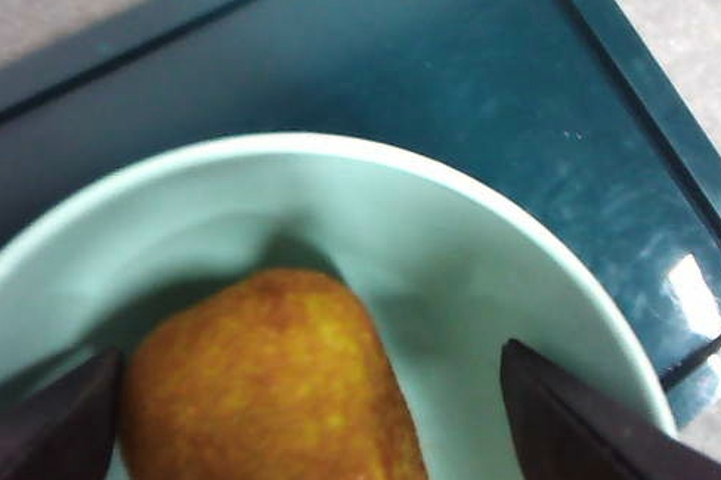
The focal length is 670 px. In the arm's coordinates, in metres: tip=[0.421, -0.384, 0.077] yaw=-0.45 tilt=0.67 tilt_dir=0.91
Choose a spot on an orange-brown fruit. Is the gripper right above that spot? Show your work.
Orange-brown fruit: at (275, 415)
Spot straight below the gripper: (320, 362)
Gap right in the image ~ -0.010 m
Gap up in the image ~ -0.009 m
Image right, in the arm's axes = (cos(yaw), sin(yaw)) = (cos(-0.45), sin(-0.45)) = (0.900, -0.435)
Image up, in the arm's axes = (-sin(yaw), cos(yaw)) = (0.435, 0.900)
Move = gap right * image right + gap up * image up = -0.010 * (0.900, -0.435) + (-0.009) * (0.435, 0.900) = (-0.013, -0.004) m
Target = tip + move = (0.421, -0.384) + (-0.013, -0.004) = (0.408, -0.388) m
Length of the move = sqrt((-0.013)**2 + (-0.004)**2) = 0.014 m
Lined up (within 0.02 m)? 0.014 < 0.02, so yes
